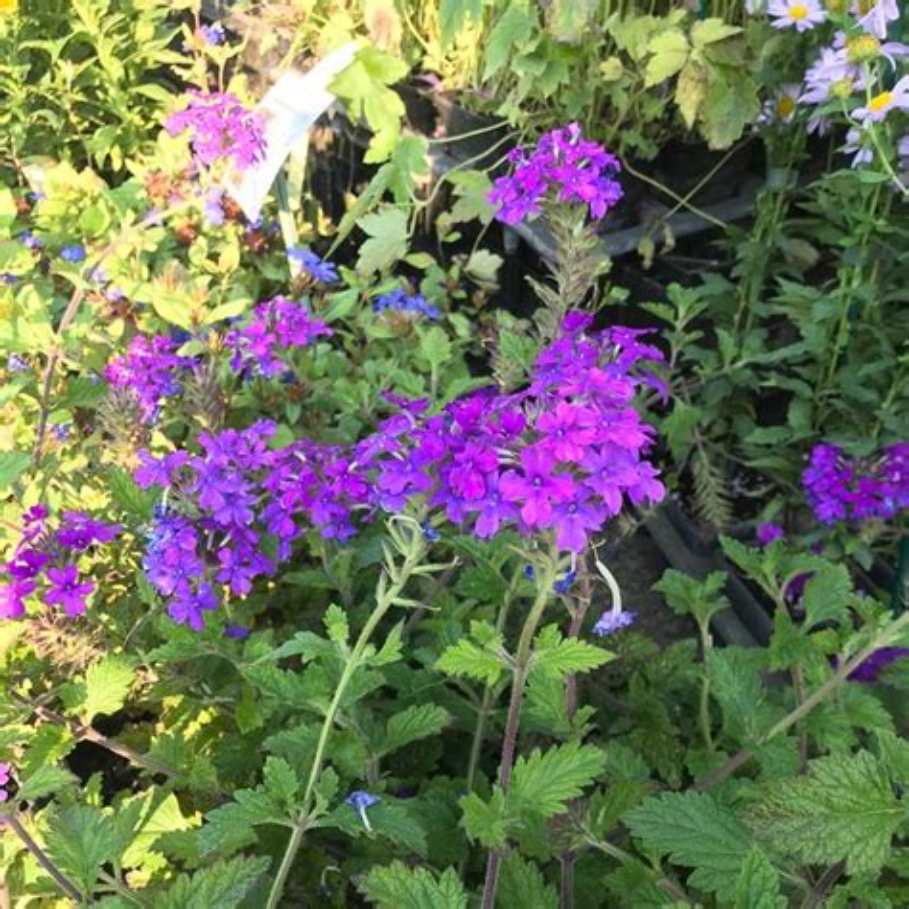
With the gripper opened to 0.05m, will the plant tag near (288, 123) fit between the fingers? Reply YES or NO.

YES.

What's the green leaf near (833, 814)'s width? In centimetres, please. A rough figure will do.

4

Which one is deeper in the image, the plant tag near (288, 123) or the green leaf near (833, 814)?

plant tag

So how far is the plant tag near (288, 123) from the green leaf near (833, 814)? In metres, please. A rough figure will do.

0.47

